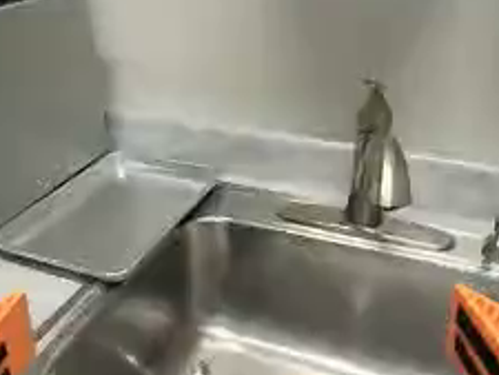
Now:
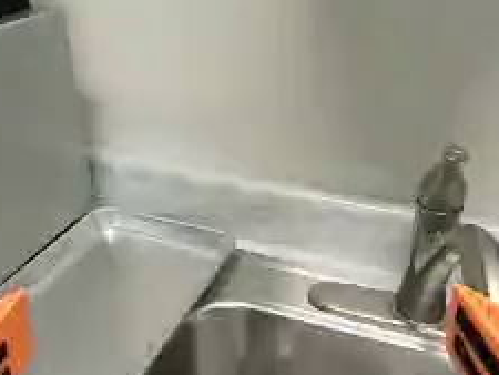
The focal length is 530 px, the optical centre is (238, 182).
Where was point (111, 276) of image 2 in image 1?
[122, 197]
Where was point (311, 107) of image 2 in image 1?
[281, 63]
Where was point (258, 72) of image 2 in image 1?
[239, 35]
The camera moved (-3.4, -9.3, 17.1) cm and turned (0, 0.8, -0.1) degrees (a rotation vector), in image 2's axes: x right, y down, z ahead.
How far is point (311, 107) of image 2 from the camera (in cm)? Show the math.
In image 1: (281, 63)
Lens distortion: small
Without the rotation = (281, 63) rotated by (0, -0.8, 0.1) degrees = (274, 63)
Disparity in y = 63 − 107 = -44 px
Pixels from centre = 63 − 182 = -119 px
Depth = (focal length × move down − pixels from centre × move ahead) ÷ disparity = (530 × (-9.3) − (-119) × 17.1) ÷ (-44) = (-4929 − (-2034.9)) ÷ (-44) = -2894.1 ÷ (-44) = 65.8 cm
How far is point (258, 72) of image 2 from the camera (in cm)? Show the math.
In image 1: (239, 35)
Lens distortion: small
Without the rotation = (239, 35) rotated by (0, -0.8, 0.1) degrees = (232, 35)
Disparity in y = 35 − 72 = -37 px
Pixels from centre = 35 − 182 = -147 px
Depth = (focal length × move down − pixels from centre × move ahead) ÷ disparity = (530 × (-9.3) − (-147) × 17.1) ÷ (-37) = (-4929 − (-2513.7)) ÷ (-37) = -2415.3 ÷ (-37) = 65.3 cm
